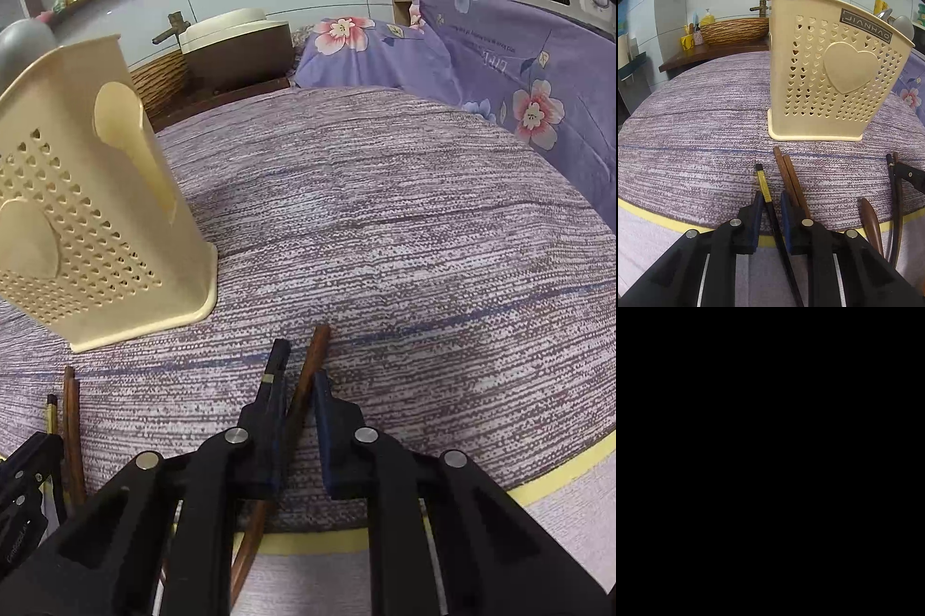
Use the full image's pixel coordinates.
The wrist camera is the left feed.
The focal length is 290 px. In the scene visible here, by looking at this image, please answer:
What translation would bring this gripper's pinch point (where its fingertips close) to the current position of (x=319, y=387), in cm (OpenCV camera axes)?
(0.7, -0.6, -2.3)

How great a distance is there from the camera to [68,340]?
0.518ft

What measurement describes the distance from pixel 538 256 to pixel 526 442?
0.109m

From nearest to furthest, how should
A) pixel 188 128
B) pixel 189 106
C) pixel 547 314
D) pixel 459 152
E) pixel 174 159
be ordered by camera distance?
pixel 547 314
pixel 459 152
pixel 174 159
pixel 188 128
pixel 189 106

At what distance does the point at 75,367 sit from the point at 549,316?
30.1 cm

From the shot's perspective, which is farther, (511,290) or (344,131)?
(344,131)

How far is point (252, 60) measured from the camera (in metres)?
0.415

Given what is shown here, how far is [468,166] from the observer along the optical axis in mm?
191

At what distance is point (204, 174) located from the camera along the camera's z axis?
0.829 feet

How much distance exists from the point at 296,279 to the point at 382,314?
0.052 m

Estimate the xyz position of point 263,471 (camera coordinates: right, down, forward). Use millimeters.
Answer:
(-11, 42, 66)

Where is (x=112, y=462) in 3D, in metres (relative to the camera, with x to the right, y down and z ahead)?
(-0.109, 0.087, 0.119)

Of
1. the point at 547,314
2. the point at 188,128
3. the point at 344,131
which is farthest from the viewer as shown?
the point at 188,128

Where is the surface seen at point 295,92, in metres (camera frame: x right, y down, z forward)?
(-0.016, -0.323, 0.349)

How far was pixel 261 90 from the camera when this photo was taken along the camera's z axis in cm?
47.9

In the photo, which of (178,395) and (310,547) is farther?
(178,395)

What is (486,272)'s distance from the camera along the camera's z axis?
0.138 meters

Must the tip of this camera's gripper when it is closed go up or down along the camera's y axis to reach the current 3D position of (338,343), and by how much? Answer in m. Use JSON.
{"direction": "up", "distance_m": 0.019}

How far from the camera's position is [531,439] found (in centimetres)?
9.0

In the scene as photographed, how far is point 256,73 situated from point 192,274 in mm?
554

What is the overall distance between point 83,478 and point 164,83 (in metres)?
0.749

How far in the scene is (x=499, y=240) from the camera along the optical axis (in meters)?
0.148

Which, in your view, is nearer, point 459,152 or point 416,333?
point 416,333

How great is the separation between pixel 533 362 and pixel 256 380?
0.135m

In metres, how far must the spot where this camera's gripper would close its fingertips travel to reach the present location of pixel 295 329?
0.030

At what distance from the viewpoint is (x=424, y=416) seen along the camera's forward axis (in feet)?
0.364

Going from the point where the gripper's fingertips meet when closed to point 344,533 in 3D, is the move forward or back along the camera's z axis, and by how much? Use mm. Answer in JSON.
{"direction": "back", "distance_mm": 38}
